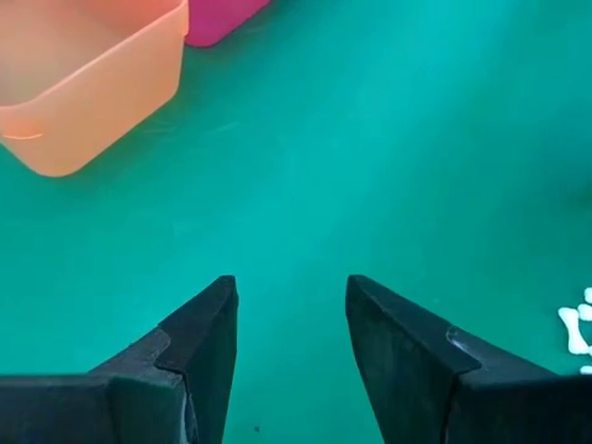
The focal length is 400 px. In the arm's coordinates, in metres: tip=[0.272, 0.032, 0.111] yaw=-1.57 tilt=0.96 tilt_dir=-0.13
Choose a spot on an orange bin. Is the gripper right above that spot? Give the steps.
Orange bin: pixel (74, 75)
Going straight down, the gripper lands at: (240, 381)
Gap right in the image ≈ -0.089 m
Gap up in the image ≈ 0.112 m
Image right, in the arm's axes = (cos(yaw), sin(yaw)) = (cos(-1.57), sin(-1.57)) = (0.001, -1.000)
Image up, in the arm's axes = (-sin(yaw), cos(yaw)) = (1.000, 0.001)
Move = gap right · image right + gap up · image up = -0.089 · (0.001, -1.000) + 0.112 · (1.000, 0.001) = (0.112, 0.089) m
Target = tip + move = (0.272, 0.032) + (0.112, 0.089) = (0.384, 0.121) m
Distance to move = √(0.112² + 0.089²) = 0.143 m
Lined up (within 0.02 m)? 0.143 ≥ 0.02, so no
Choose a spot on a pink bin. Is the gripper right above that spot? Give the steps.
Pink bin: pixel (211, 25)
Going straight down, the gripper lands at: (240, 381)
Gap right in the image ≈ -0.032 m
Gap up in the image ≈ 0.233 m
Image right, in the arm's axes = (cos(yaw), sin(yaw)) = (cos(-1.57), sin(-1.57)) = (0.001, -1.000)
Image up, in the arm's axes = (-sin(yaw), cos(yaw)) = (1.000, 0.001)
Move = gap right · image right + gap up · image up = -0.032 · (0.001, -1.000) + 0.233 · (1.000, 0.001) = (0.233, 0.032) m
Target = tip + move = (0.272, 0.032) + (0.233, 0.032) = (0.505, 0.064) m
Distance to move = √(0.233² + 0.032²) = 0.235 m
Lined up (within 0.02 m)? 0.235 ≥ 0.02, so no
